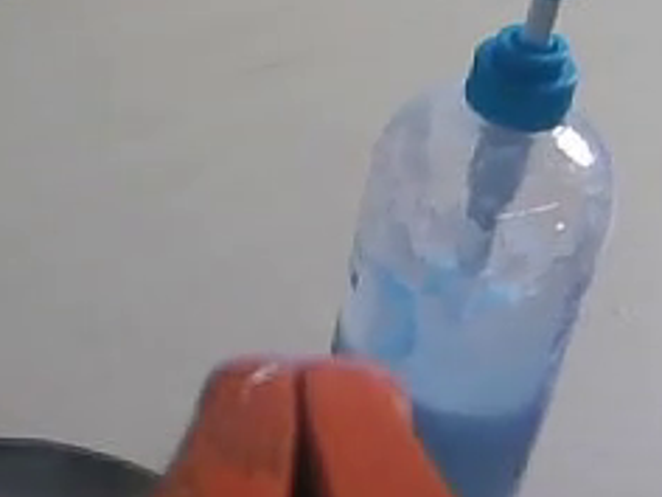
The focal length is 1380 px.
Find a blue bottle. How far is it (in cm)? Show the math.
Position in the image: (483, 217)
Opposite edges: (370, 174), (601, 246)
Span in pixels = √((601 - 370)² + (246 - 174)²) = 242 px
Physical span ≈ 8.1 cm
Depth = focal length × physical span / span in pixels = 1380 × 8.1 / 242 = 46.2 cm
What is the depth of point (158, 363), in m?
0.61
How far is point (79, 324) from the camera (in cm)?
62.4
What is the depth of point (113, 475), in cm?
54.3
